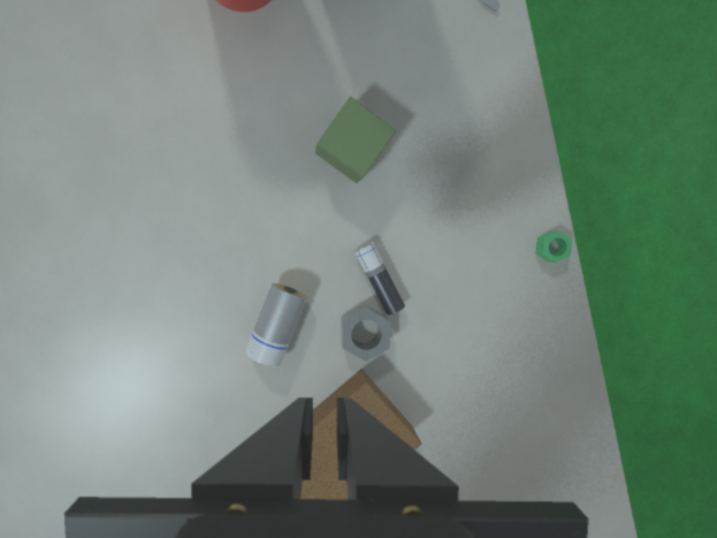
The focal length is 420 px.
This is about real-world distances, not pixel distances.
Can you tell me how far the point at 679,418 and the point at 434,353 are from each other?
5.043 feet

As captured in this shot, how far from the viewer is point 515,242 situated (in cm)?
30.9

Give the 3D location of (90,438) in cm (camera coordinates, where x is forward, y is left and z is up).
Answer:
(28.5, 19.2, -12.1)

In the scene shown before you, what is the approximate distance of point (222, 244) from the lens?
0.283 metres

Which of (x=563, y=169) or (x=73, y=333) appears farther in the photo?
(x=563, y=169)

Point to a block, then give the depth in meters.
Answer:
(353,139), 0.253 meters

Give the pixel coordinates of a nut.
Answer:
(370, 346)

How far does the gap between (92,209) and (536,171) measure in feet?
1.007

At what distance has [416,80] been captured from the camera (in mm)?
288

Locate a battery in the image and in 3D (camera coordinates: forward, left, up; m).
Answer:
[275,325], at (0.267, 0.054, -0.036)

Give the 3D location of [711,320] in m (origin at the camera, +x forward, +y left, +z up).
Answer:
(1.416, -1.089, -0.161)

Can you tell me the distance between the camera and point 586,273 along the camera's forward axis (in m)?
1.349

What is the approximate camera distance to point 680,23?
130.3 centimetres

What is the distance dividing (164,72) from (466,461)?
0.348 metres

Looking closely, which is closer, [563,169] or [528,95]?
[528,95]

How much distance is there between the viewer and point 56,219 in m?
0.267

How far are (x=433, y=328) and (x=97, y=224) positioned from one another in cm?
24.5

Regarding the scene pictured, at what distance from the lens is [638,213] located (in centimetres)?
134.9

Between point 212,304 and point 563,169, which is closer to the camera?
point 212,304

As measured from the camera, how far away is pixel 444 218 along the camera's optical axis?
0.987ft
